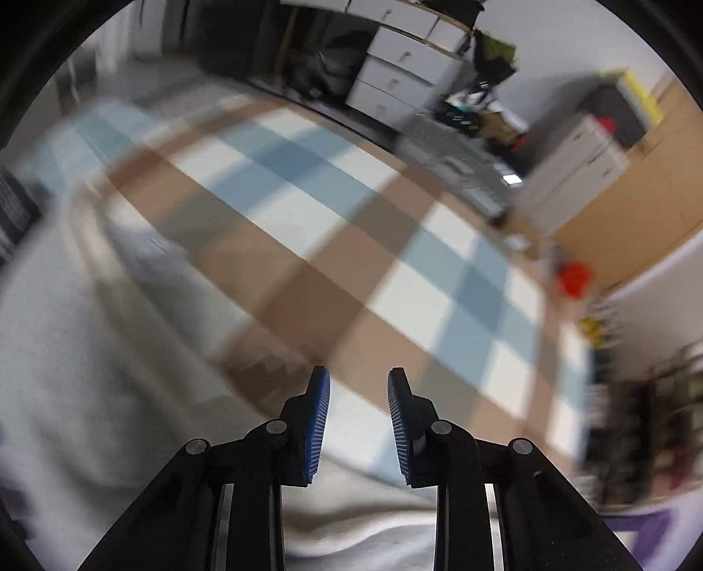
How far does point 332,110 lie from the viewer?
3.660ft

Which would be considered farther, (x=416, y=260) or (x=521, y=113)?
(x=521, y=113)

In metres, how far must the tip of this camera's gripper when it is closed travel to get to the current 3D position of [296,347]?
0.064

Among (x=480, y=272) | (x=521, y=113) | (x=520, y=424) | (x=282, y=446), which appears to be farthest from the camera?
(x=521, y=113)

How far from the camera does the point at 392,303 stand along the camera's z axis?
21.8 centimetres

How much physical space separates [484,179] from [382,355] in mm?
869

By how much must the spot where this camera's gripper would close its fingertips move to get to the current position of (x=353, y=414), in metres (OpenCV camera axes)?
(-0.005, 0.036, 0.040)

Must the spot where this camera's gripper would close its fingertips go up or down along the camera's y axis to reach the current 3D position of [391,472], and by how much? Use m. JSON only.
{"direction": "down", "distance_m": 0.078}

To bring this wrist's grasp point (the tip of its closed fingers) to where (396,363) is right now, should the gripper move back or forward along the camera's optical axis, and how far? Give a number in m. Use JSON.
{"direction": "forward", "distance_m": 0.067}

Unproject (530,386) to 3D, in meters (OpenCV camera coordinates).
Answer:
(0.180, 0.086, 0.237)

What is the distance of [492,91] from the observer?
83.8 cm

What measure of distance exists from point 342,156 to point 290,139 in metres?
0.067

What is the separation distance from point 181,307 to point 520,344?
0.312m

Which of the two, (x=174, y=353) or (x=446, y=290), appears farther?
(x=446, y=290)

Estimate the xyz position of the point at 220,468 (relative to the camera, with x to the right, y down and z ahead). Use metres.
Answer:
(-0.041, 0.048, 0.061)

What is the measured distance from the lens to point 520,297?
0.288 metres

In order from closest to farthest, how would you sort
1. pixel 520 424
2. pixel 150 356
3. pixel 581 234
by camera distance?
1. pixel 150 356
2. pixel 520 424
3. pixel 581 234

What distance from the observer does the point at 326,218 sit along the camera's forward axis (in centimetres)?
23.3

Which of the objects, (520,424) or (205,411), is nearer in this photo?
(205,411)

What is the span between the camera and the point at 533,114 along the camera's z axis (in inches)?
36.37

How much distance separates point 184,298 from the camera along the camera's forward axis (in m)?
0.158

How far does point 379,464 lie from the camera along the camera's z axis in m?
0.159

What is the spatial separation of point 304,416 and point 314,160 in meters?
0.270

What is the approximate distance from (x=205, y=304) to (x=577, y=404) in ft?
1.409

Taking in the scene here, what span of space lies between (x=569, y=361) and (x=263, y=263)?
0.381m

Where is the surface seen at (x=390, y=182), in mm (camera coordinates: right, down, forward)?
(35, -142, 290)

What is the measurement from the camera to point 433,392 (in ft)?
0.645
